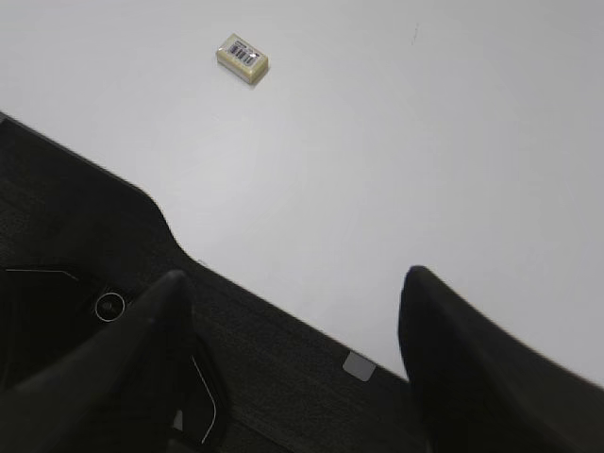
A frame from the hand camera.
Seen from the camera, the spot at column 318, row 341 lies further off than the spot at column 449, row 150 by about 585 mm.
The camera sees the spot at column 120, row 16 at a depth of 341 mm.
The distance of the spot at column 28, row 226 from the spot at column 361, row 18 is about 853 mm.
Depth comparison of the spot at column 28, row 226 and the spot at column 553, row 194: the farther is the spot at column 28, row 226.
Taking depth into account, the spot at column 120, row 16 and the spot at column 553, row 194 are 336 mm apart.
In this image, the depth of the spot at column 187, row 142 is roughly 318 mm.
